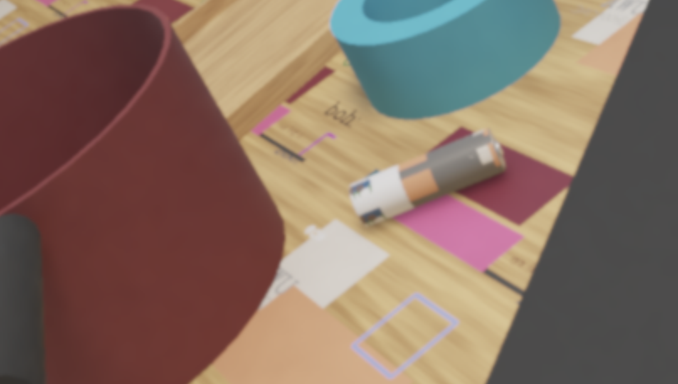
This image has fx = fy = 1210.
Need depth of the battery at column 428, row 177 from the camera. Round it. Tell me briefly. The camera is 21 inches from the battery at column 428, row 177.
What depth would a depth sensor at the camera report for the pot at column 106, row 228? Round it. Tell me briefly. Around 19 inches.
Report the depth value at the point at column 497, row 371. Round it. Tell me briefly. I'd say 17 inches.
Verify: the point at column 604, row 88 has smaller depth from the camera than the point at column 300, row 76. Yes.
